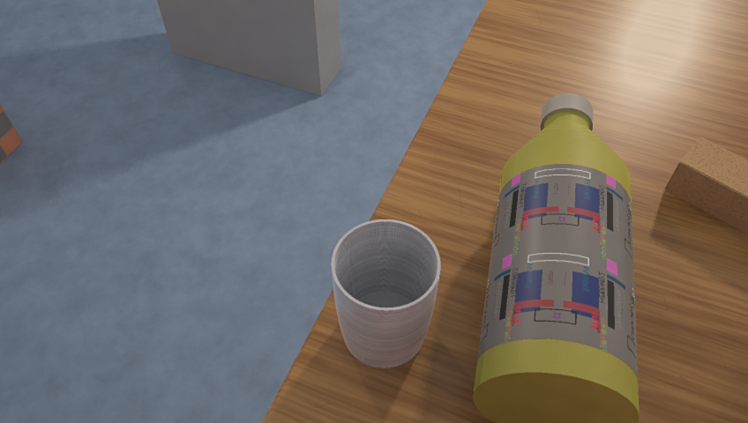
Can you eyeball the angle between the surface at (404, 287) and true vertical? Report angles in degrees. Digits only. 5
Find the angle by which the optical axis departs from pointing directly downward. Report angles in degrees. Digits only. 38
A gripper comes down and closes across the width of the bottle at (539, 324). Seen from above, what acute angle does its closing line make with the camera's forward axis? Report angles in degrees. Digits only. 78
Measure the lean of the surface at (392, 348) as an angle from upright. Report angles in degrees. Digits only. 3
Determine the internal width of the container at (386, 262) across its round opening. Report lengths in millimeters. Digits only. 46
